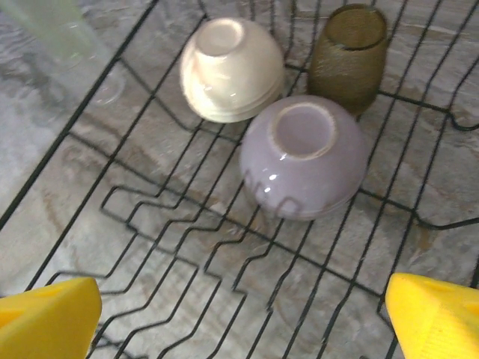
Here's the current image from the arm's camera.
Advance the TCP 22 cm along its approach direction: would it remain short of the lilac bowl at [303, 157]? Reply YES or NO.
NO
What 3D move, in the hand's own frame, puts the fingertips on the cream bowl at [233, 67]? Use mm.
left 7 mm; up 51 mm; forward 218 mm
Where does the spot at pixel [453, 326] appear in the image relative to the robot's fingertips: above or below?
below
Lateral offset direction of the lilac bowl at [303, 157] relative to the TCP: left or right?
right
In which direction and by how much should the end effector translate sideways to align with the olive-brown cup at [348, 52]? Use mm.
right 85 mm
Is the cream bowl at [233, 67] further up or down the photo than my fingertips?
up
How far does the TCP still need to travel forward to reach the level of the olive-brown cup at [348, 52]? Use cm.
approximately 18.0 cm
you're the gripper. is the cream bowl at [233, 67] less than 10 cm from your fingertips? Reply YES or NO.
NO
